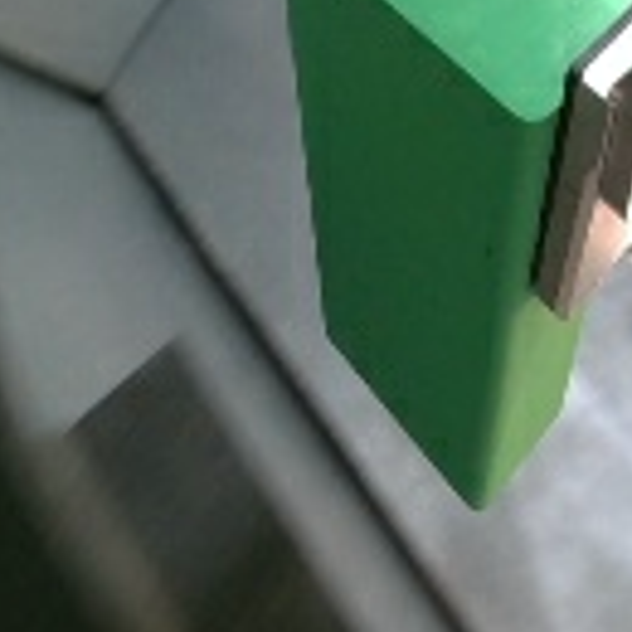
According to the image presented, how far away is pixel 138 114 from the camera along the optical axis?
1.495 feet

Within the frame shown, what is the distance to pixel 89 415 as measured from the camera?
249 mm

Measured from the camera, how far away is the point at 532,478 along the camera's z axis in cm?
36.1

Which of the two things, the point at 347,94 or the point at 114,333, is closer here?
the point at 347,94

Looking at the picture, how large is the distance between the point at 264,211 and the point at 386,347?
25.9 cm

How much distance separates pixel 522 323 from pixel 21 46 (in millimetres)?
354

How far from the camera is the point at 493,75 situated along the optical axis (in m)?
0.107

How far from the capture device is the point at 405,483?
1.174 ft

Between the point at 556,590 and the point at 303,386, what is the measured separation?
0.456ft

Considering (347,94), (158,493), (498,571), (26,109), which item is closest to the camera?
(347,94)

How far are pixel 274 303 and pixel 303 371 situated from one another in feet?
0.113

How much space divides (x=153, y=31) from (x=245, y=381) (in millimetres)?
209

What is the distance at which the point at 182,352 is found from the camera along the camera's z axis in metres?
0.257

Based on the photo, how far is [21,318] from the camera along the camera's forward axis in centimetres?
28.2

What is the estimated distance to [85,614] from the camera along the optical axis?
13.5 cm

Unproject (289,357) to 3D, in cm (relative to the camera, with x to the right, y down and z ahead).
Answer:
(-1.2, 1.5, 38.6)

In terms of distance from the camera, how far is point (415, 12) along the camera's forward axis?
0.115 meters

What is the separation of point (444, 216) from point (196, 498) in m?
0.133

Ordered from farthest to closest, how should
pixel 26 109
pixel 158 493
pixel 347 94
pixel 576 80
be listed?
pixel 26 109 > pixel 158 493 > pixel 347 94 > pixel 576 80

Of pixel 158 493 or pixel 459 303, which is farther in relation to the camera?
pixel 158 493

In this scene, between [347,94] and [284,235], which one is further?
[284,235]

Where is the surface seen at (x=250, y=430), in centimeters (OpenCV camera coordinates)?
(-2.8, 3.7, 33.9)

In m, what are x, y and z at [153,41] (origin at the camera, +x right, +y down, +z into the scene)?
(-0.100, -0.128, 0.481)
